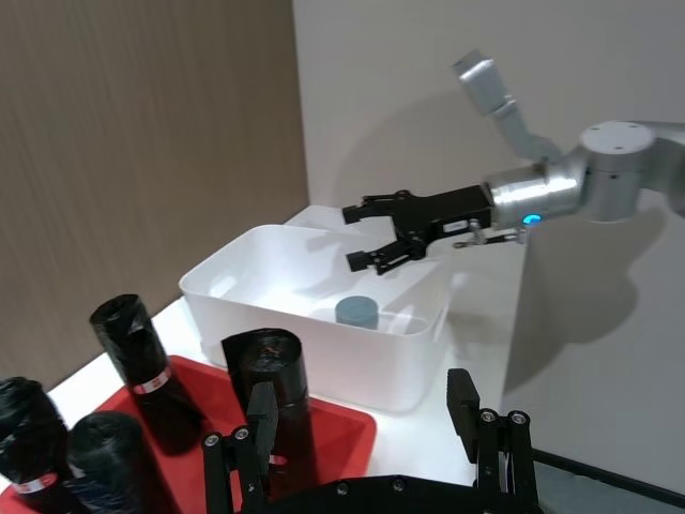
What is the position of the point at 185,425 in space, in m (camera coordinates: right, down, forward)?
(-0.152, 0.166, 0.401)

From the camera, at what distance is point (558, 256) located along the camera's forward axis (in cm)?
85.2

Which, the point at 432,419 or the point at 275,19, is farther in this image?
the point at 275,19

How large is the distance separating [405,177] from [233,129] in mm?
356

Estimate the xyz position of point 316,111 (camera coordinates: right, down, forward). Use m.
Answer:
(-0.060, -0.297, 0.895)

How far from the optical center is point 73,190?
0.495 metres

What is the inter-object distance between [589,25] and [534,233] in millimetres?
376

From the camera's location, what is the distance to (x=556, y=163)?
400mm

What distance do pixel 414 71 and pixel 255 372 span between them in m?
0.674

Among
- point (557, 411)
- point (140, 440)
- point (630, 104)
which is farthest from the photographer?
point (557, 411)

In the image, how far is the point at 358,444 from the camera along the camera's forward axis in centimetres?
34.5

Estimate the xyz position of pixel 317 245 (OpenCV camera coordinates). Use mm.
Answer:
(-39, -9, 616)

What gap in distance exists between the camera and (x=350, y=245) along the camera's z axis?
0.601 metres

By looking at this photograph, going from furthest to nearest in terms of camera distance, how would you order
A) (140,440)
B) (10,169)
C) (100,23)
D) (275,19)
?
1. (275,19)
2. (100,23)
3. (10,169)
4. (140,440)

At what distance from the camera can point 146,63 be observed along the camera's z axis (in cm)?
55.3

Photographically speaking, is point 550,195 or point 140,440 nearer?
point 140,440

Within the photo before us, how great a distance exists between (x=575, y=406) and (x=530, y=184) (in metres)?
0.809

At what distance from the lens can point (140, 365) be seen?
0.362 metres

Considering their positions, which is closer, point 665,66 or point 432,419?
point 432,419

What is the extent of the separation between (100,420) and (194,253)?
1.537ft

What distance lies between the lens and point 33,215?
1.505 ft

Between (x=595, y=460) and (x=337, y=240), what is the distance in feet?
3.030

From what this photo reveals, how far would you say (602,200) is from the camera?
0.401 meters
